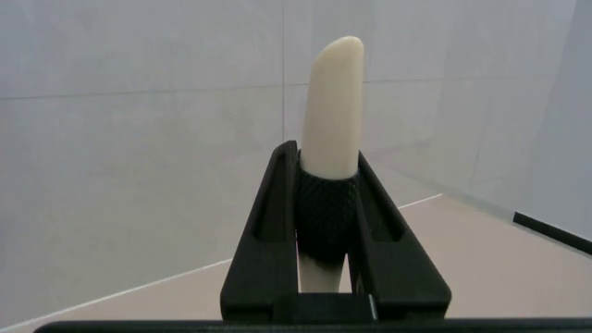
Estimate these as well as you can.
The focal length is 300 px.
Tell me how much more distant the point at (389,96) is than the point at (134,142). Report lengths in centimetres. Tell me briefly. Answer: Around 22.1 cm deeper.
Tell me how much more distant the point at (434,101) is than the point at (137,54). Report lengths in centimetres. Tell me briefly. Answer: Around 33.6 cm deeper.
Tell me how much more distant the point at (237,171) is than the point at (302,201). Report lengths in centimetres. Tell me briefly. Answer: Around 50.3 cm deeper.
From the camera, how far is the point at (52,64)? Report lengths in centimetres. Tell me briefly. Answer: About 37.3 cm.
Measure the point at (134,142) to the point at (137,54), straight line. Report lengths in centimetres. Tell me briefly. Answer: About 13.2 cm.
